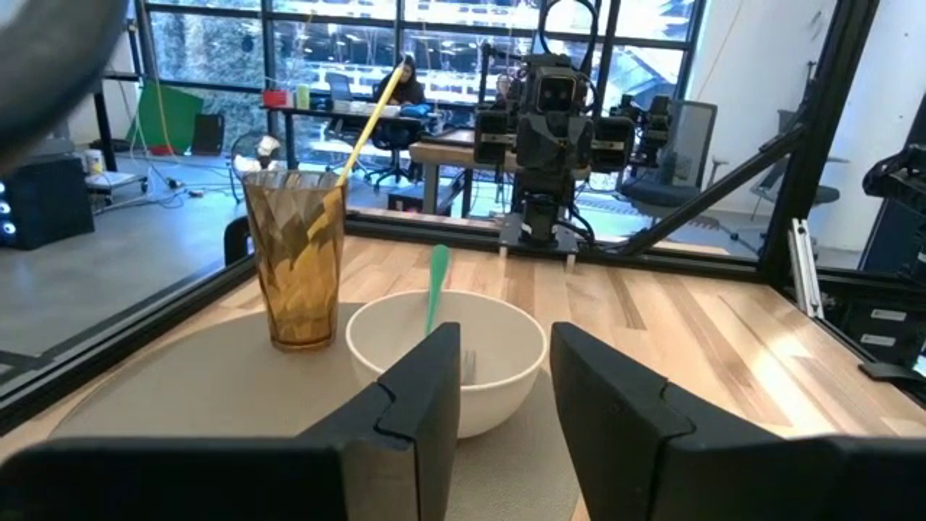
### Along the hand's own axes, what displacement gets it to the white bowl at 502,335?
right: 2.0 centimeters, then down: 13.9 centimeters, then forward: 26.3 centimeters

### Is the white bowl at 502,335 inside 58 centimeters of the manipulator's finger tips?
yep

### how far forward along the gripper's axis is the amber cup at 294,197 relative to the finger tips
approximately 28.6 centimeters

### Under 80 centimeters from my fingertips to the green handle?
yep

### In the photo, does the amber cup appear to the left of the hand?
yep

